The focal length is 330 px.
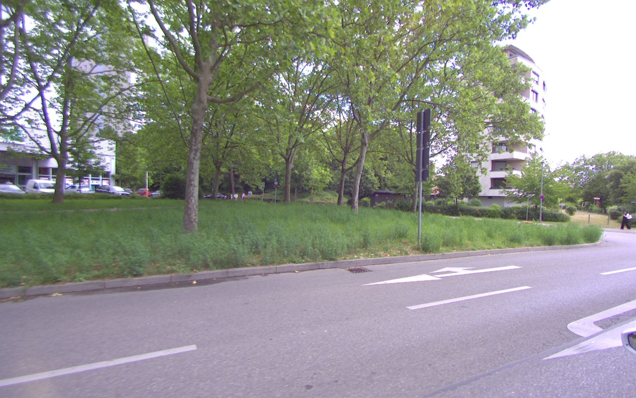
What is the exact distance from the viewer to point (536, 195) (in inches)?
1360

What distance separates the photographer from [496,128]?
18.7 m

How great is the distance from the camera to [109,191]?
31.5 meters

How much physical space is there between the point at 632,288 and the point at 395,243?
4.95 metres

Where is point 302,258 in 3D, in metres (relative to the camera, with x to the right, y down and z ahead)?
(-0.35, 1.29, 7.45)

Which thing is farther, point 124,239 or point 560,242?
point 560,242

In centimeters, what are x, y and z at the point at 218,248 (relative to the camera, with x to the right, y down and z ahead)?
(-201, 96, 660)

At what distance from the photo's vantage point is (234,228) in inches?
384

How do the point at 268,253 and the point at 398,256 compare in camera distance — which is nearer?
the point at 268,253

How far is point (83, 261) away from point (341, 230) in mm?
6845

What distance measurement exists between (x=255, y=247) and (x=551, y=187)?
36.7 meters

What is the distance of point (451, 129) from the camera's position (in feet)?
59.7

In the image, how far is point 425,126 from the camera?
9.67m

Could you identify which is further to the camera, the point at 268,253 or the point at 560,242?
the point at 560,242

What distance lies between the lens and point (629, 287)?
6.07 m

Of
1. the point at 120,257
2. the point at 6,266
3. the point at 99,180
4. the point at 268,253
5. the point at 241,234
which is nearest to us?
the point at 6,266

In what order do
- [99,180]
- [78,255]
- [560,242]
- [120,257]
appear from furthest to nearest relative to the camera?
[99,180] → [560,242] → [120,257] → [78,255]

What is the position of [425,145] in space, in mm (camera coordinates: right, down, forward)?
(3151, -1506, 9634)

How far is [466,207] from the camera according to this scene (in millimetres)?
38435

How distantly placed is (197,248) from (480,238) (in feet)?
30.4

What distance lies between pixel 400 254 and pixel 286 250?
10.1 ft

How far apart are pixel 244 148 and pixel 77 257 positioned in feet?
108

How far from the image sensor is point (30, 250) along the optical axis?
19.7ft
